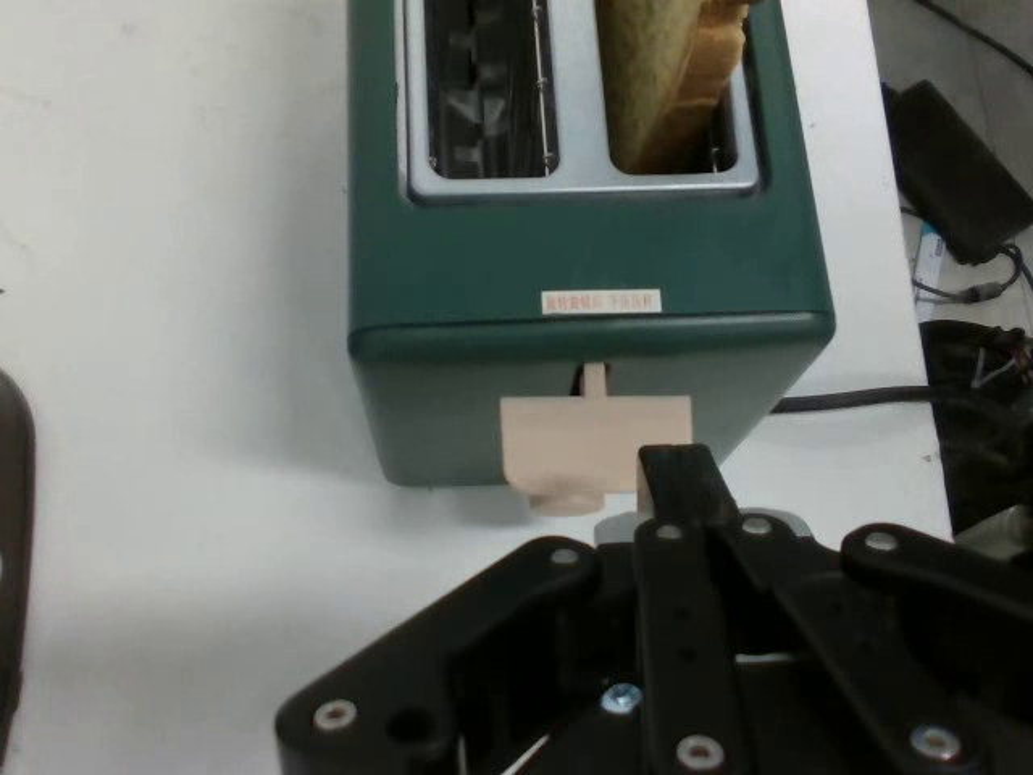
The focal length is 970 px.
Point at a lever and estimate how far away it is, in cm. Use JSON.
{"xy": [589, 444], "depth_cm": 24.8}
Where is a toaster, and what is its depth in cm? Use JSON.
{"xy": [589, 347], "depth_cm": 24.6}
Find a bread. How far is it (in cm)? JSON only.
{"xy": [670, 81], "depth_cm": 26.9}
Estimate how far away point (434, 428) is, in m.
0.301
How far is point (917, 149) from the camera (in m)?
1.073
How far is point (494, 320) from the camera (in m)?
0.241
